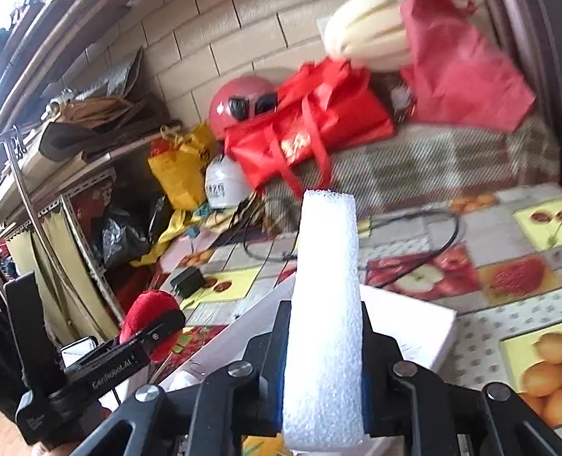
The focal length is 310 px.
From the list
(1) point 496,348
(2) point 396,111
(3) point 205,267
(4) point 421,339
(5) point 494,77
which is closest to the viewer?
(1) point 496,348

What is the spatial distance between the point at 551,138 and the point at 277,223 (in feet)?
2.29

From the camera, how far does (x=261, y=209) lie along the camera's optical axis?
885mm

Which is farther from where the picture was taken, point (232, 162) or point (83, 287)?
point (83, 287)

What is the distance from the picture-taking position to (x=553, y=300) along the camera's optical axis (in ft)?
0.79

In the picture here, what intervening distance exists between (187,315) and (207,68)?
0.87m

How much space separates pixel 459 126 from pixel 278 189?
1.460 feet

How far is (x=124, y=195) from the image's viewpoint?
109.5 centimetres

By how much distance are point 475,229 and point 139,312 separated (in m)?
0.47

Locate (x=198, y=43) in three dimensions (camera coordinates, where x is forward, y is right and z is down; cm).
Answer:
(96.4, -32.0, -66.4)

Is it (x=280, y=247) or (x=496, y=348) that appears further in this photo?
(x=280, y=247)

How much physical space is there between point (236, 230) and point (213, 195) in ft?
0.49

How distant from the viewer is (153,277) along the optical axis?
42.16 inches

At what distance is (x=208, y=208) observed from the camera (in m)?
0.98

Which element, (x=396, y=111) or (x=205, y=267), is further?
(x=396, y=111)

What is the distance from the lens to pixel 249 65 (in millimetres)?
953

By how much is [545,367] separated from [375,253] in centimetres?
32.8

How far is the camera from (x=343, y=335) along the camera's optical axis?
73 millimetres

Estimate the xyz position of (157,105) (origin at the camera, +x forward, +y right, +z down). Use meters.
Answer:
(1.081, -0.494, -0.472)

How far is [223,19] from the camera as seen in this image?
0.90 metres

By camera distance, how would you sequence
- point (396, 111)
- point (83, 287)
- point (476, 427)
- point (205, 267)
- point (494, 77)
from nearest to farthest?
point (476, 427), point (494, 77), point (205, 267), point (396, 111), point (83, 287)

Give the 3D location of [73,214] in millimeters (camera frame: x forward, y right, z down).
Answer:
(952, -765, -48)

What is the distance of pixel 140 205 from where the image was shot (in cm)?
108.1
